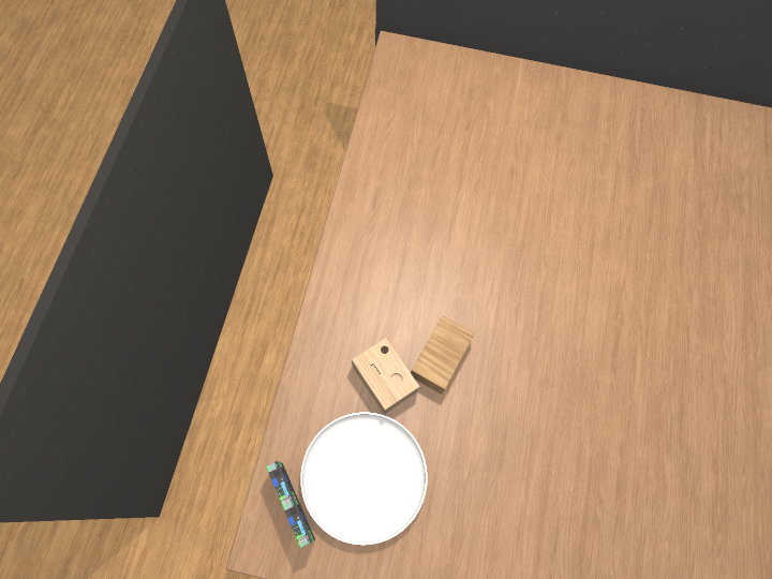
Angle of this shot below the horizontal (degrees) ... 69
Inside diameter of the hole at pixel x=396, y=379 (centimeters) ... 2.0
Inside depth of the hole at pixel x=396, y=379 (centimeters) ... 0.5
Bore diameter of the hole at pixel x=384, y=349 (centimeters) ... 1.3
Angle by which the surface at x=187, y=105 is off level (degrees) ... 90
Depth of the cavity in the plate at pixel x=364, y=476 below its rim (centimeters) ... 1.8
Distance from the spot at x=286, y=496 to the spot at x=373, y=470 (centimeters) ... 14.2
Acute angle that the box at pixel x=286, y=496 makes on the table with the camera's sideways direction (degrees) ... 63
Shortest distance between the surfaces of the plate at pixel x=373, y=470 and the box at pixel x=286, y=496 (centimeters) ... 0.8
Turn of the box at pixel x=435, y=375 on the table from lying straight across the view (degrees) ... 60
